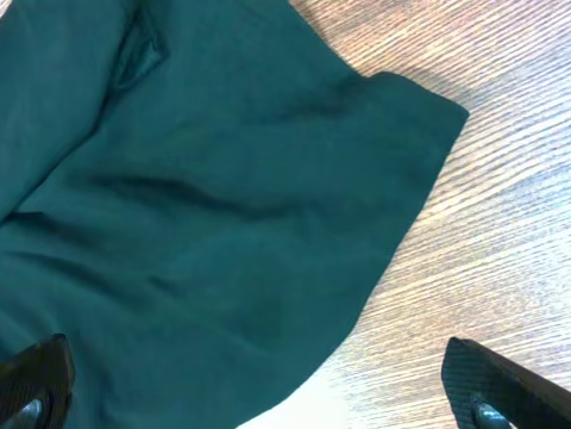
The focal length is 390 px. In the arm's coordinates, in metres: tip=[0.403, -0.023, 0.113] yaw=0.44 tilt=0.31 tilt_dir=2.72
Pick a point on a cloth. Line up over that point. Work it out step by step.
Cloth: at (163, 178)
Spot straight below the gripper: (312, 236)
Offset right in the image ~ -0.088 m
Offset up in the image ~ 0.028 m
Image right, in the arm's axes = (cos(yaw), sin(yaw)) = (cos(0.44), sin(0.44)) = (0.905, 0.426)
Image up, in the arm's axes = (-sin(yaw), cos(yaw)) = (-0.426, 0.905)
Move = offset right * image right + offset up * image up = -0.088 * (0.905, 0.426) + 0.028 * (-0.426, 0.905) = (-0.092, -0.012) m
Target = tip + move = (0.403, -0.023) + (-0.092, -0.012) = (0.311, -0.035) m
Distance to move = sqrt((-0.092)**2 + (-0.012)**2) = 0.093 m
Already lined up (within 0.02 m)? 0.093 >= 0.02, so no
